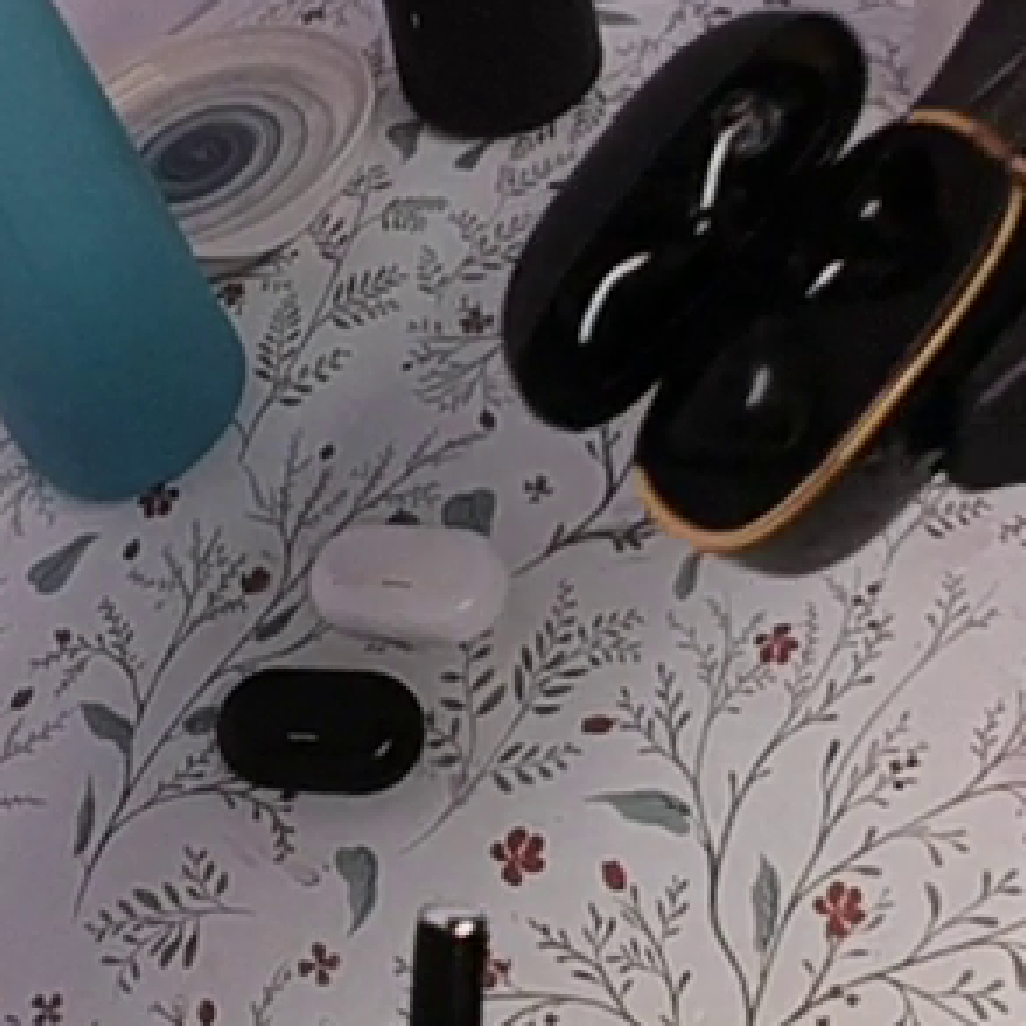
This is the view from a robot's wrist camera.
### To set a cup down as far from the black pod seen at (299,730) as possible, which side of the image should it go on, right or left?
right

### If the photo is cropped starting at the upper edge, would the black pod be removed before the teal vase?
no

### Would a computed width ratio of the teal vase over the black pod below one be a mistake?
yes

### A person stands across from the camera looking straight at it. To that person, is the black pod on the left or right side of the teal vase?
left

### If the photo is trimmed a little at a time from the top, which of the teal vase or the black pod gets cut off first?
the teal vase

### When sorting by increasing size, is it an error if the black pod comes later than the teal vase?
yes

